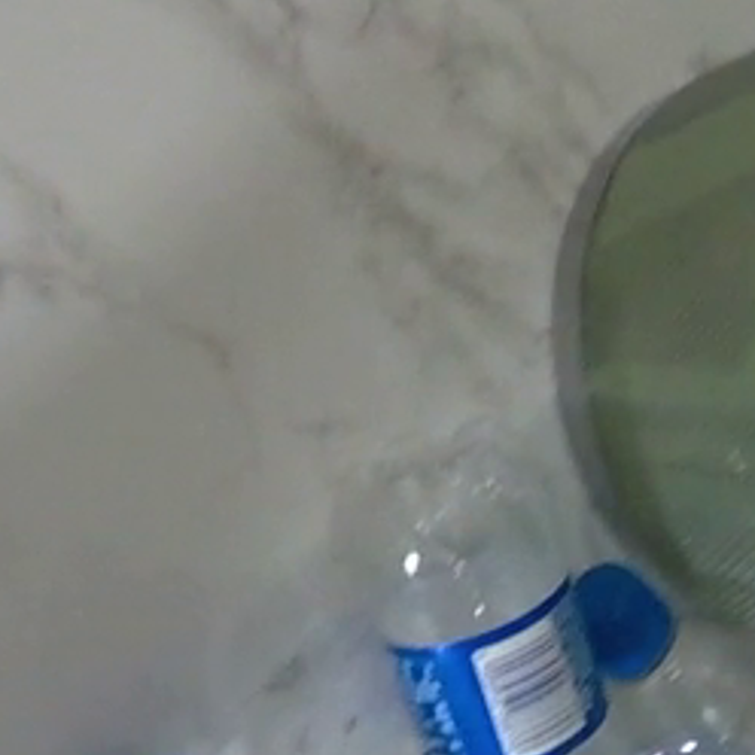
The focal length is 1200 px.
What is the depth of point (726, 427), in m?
0.34
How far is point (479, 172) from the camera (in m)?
0.41
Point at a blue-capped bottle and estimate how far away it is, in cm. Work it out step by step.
Location: (476, 619)
Endpoints: (417, 729), (594, 671)
Size in pixels = √((594 - 417)² + (729 - 671)²) = 186 px
Real size ≈ 5.1 cm
Distance from the camera = focal length · real size / size in pixels = 1200 · 5.1 / 186 = 32.9 cm
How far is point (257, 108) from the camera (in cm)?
37.2
